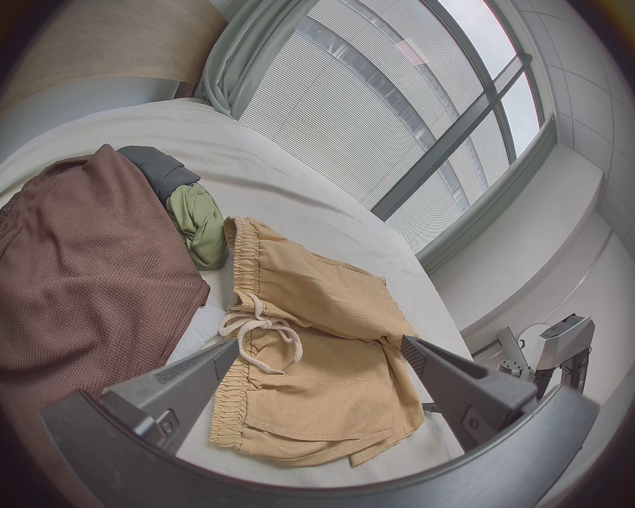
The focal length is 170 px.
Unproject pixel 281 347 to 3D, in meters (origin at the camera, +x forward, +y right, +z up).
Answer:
(0.192, -0.043, -0.112)

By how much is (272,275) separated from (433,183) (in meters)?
1.64

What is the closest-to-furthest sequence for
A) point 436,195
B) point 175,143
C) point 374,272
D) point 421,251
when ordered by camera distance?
1. point 175,143
2. point 374,272
3. point 436,195
4. point 421,251

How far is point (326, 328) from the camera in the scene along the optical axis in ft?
0.73

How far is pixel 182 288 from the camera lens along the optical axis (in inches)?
5.60

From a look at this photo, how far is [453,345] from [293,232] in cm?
82.6

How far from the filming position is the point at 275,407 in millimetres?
139

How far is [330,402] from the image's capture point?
175 mm

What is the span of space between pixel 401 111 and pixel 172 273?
149.7cm

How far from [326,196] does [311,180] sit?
13.5 centimetres

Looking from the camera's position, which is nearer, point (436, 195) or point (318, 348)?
point (318, 348)

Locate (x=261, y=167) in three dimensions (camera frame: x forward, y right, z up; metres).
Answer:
(0.520, -0.184, 0.284)

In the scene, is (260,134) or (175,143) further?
(260,134)

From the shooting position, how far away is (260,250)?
197mm

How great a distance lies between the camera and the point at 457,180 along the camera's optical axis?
125.9 cm

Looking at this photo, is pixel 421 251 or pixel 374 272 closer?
pixel 374 272

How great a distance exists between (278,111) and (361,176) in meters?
0.76

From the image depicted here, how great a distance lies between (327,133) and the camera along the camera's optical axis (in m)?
1.02

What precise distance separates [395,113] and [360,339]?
4.587 ft

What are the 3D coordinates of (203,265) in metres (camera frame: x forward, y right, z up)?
(0.199, -0.146, -0.015)

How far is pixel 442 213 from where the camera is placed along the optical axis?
4.877 ft

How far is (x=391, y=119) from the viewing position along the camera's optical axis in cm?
98.0

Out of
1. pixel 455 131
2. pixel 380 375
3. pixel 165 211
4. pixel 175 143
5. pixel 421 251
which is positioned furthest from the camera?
pixel 421 251
